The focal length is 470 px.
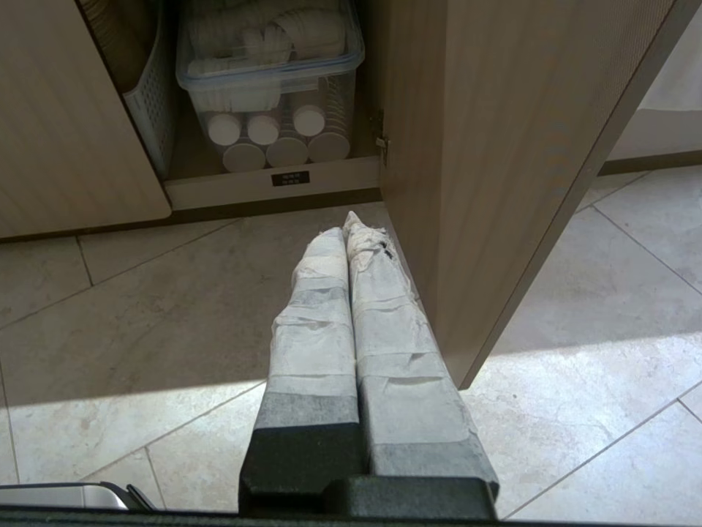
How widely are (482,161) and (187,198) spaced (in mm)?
618

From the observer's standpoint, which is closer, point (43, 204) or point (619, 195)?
point (43, 204)

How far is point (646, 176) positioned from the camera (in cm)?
102.4

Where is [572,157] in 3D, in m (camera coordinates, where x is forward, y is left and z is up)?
(0.339, -0.151, 0.073)

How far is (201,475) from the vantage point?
0.677 metres

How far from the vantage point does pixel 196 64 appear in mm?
754

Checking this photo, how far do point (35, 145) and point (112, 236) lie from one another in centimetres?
26.5

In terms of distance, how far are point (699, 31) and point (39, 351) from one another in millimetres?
1185

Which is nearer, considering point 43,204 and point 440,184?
point 440,184

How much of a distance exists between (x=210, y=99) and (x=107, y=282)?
0.408 m

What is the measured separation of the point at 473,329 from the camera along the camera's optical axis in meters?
0.585

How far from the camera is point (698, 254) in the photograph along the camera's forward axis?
2.987 ft

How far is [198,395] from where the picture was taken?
29.45 inches

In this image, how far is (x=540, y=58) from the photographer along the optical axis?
1.150ft

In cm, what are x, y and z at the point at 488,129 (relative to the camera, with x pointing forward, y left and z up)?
(45.0, -12.5, 12.4)

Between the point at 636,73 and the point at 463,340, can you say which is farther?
the point at 463,340

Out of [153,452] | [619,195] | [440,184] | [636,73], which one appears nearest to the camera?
[636,73]

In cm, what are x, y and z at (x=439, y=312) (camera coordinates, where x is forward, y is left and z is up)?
(69.4, -12.5, -7.2)

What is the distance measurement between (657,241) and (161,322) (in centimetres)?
93.1

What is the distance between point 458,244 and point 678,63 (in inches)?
20.66

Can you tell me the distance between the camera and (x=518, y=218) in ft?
1.407

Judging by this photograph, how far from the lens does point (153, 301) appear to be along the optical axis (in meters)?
0.850

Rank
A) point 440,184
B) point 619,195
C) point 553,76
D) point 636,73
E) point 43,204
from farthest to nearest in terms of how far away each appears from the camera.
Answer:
point 619,195 > point 43,204 > point 440,184 > point 553,76 > point 636,73
